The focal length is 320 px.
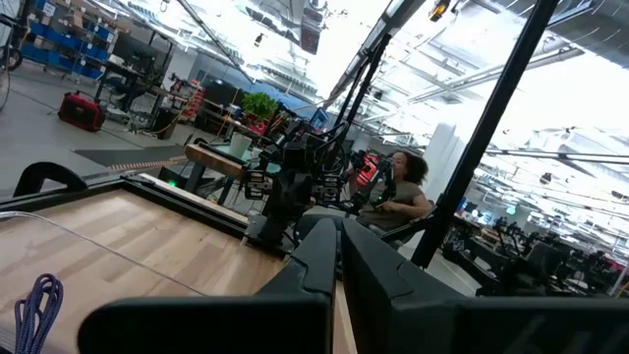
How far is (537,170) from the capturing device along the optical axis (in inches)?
185.98

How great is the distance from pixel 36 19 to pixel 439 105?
19.891 feet

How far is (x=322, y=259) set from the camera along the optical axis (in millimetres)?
74

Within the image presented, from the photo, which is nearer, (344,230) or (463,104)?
(344,230)

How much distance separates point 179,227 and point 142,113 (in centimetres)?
510.4

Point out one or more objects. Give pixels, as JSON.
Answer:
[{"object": "person", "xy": [405, 187]}]

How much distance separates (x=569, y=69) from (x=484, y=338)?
4034 millimetres

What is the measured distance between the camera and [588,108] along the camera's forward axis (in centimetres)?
350.5

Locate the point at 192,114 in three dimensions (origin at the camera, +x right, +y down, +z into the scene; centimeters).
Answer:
(-203.5, -106.2, 519.0)

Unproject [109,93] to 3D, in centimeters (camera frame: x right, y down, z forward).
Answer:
(-315.3, -130.4, 480.1)

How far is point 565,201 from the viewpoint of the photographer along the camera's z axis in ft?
14.931

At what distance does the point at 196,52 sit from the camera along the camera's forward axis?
200.68 inches

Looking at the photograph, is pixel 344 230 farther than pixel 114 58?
No

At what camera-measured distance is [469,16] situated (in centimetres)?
309.0

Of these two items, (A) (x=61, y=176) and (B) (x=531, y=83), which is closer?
(A) (x=61, y=176)

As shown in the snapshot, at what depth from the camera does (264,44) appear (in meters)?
5.101

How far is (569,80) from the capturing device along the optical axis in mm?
3198

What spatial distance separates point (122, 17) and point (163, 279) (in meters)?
5.839
